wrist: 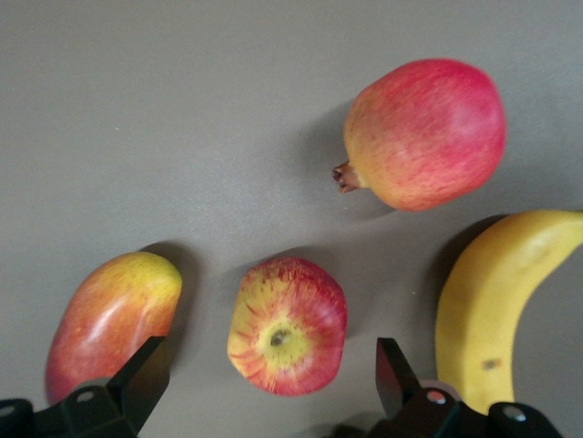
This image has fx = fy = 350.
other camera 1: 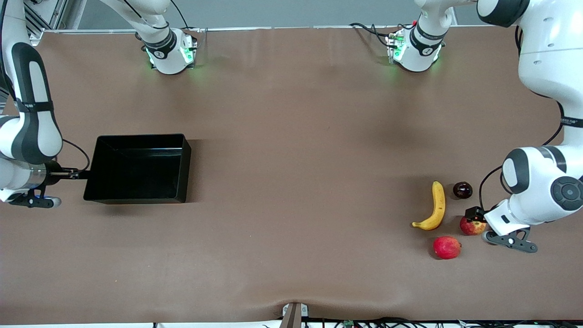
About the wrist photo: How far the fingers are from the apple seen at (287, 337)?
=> approximately 1.9 centimeters
